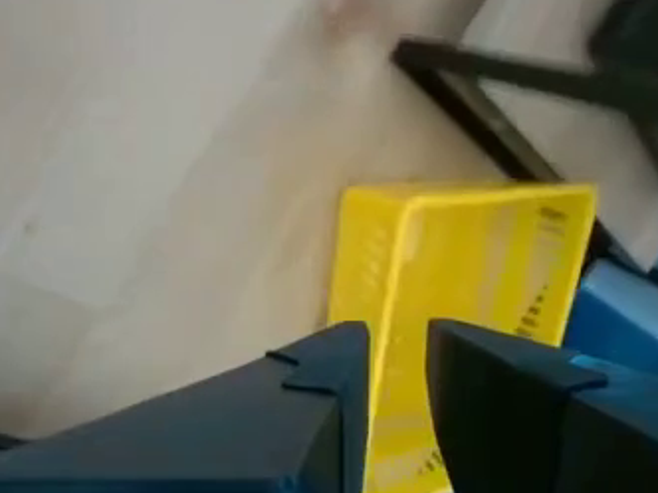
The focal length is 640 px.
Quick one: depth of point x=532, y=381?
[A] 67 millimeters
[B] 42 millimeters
A
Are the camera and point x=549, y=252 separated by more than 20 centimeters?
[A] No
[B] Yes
B
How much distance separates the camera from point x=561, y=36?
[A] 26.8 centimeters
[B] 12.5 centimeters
A
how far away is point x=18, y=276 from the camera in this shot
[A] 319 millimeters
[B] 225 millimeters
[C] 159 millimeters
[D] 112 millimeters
B
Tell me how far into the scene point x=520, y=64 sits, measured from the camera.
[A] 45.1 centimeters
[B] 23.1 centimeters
B
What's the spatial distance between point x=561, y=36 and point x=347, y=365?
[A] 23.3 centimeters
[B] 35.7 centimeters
A
